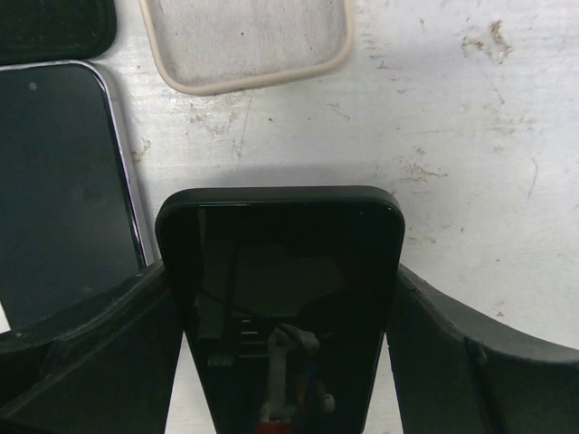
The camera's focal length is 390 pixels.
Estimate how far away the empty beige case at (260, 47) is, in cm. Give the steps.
Actual size ≈ 7.9 cm
Endpoints: (151, 47), (352, 47)
Apparent size = 352 - 151 = 201 px
Distance from the camera = focal length * actual size / apparent size = 390 * 7.9 / 201 = 15.3 cm
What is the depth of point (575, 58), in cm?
16.1
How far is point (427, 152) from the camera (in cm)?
17.1
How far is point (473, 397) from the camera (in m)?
0.067
